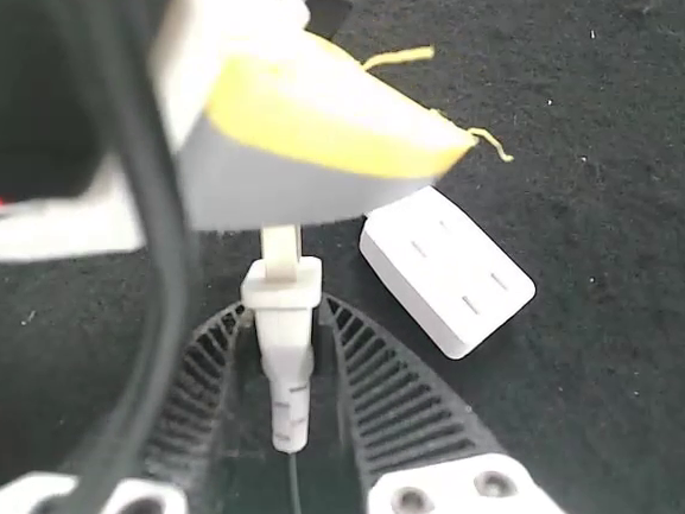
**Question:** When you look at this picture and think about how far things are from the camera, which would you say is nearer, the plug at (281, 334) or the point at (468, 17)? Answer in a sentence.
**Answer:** Checking the plug at (281, 334) against the point at (468, 17), the one with less depth is the plug at (281, 334).

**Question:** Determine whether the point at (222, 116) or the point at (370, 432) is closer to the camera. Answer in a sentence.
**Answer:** In this photo, of the point at (222, 116) and the point at (370, 432), the one closer to the camera is the point at (222, 116).

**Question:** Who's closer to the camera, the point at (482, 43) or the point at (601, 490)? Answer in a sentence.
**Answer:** Of the point at (482, 43) and the point at (601, 490), the camera is closer to the point at (601, 490).

